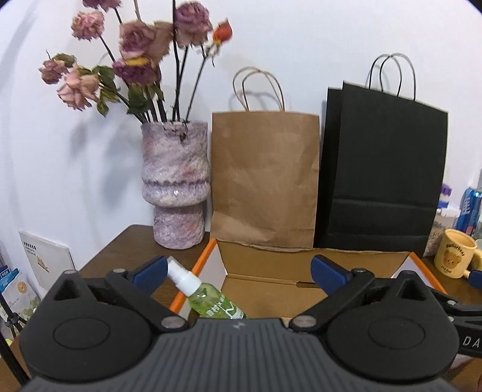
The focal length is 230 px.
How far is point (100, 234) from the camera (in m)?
0.585
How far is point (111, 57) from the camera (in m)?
0.298
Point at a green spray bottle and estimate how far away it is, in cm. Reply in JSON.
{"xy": [206, 300], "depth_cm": 20.4}
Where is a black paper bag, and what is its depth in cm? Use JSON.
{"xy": [382, 165], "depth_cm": 33.2}
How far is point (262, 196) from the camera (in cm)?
41.5
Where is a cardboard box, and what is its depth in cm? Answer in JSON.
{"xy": [268, 283], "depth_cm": 33.8}
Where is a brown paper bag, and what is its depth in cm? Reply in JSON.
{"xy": [265, 155], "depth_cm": 40.1}
